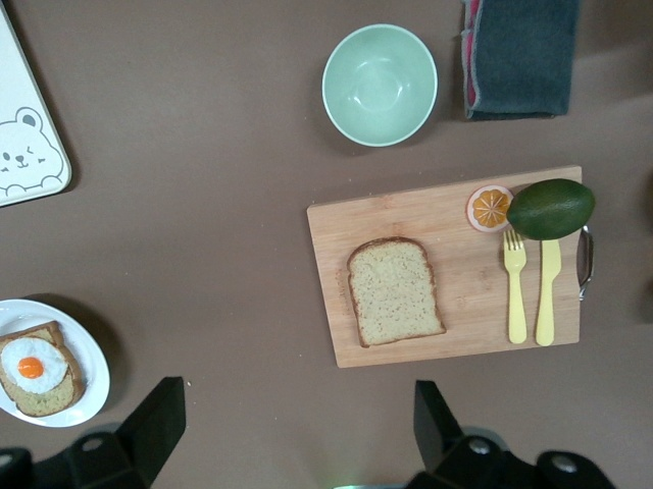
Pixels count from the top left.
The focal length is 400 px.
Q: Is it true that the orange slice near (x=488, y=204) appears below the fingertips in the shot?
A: no
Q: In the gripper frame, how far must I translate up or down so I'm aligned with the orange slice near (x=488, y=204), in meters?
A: 0.074 meters up
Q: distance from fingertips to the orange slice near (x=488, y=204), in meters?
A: 0.385 meters
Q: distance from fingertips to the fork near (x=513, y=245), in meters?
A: 0.401 meters
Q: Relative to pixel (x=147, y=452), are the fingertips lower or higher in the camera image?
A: higher
